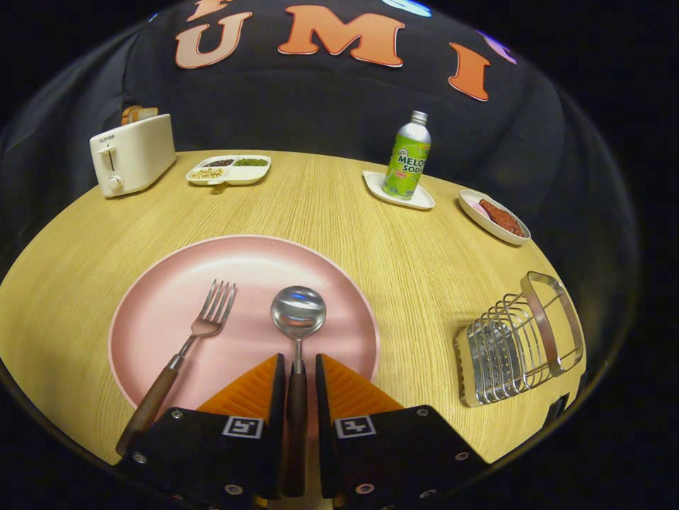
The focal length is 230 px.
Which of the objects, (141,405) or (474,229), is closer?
(141,405)

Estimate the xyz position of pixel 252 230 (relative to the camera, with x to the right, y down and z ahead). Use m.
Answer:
(-0.106, -0.035, 0.267)

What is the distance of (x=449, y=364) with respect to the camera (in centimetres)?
16.6

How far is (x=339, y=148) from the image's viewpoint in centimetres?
64.0

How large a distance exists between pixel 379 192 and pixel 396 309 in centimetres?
28.8

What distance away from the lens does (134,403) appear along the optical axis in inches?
2.69

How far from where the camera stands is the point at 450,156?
64.5 cm

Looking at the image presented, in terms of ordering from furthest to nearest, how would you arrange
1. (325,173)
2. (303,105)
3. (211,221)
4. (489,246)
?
(303,105)
(325,173)
(489,246)
(211,221)

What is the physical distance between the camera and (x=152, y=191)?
316 millimetres

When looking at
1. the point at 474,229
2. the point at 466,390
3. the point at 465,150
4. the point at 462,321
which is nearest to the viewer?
the point at 466,390

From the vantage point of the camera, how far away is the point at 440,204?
456 millimetres

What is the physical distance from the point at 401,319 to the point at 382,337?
0.099 ft

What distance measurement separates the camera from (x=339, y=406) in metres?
0.081

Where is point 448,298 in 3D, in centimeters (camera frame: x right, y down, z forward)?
(12.4, 5.3, 23.5)

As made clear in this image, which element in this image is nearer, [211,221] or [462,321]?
[462,321]

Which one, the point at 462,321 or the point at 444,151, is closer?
the point at 462,321

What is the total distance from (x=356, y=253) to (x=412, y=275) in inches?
2.79

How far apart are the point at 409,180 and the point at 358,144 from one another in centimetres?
34.1

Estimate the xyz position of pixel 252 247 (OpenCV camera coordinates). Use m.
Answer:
(-0.083, -0.009, 0.212)

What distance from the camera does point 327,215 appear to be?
0.327 m

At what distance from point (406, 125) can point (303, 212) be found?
255 millimetres

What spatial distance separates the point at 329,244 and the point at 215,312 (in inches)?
6.17

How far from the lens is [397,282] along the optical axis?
240 mm
